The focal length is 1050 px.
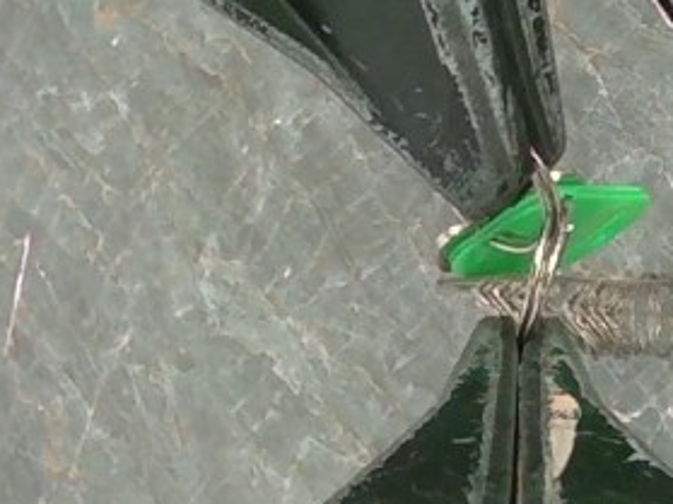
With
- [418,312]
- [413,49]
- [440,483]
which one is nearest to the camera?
[440,483]

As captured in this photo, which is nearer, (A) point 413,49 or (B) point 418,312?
(A) point 413,49

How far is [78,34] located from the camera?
0.648 metres

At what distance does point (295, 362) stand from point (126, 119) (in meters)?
0.184

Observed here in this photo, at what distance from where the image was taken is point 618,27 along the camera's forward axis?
17.79 inches

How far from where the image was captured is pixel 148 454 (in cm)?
56.9

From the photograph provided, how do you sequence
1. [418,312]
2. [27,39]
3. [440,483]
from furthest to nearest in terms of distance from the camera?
[27,39]
[418,312]
[440,483]

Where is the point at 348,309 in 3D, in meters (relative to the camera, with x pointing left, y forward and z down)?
(-0.008, 0.512, 0.028)

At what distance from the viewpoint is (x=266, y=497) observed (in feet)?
1.718

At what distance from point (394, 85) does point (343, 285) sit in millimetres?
390

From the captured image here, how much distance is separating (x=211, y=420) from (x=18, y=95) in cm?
25.0

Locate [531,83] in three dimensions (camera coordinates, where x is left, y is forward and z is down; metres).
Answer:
(-0.023, 0.122, -0.020)

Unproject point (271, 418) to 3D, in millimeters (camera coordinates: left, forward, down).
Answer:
(29, 529, 81)

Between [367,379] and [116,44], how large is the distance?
261 mm

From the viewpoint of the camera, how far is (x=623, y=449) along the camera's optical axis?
0.315 feet

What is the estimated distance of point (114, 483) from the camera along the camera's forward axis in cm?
57.9

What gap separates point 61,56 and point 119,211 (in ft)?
0.369

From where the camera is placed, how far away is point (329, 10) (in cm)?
13.0

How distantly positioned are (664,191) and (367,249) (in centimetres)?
14.9

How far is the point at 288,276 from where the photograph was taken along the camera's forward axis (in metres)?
0.535

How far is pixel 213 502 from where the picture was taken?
541 millimetres

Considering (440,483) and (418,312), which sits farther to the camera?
(418,312)
